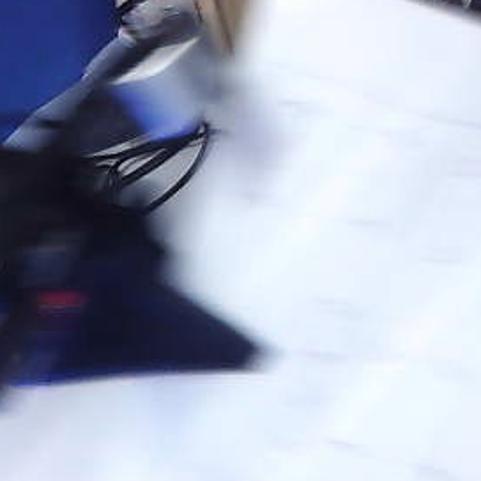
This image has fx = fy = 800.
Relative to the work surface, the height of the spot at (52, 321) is 19.1 cm.
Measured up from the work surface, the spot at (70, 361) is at 17.1 cm.
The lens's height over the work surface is 35.1 cm.
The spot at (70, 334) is 18.0 cm above the work surface.
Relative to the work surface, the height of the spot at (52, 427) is 0.0 cm.
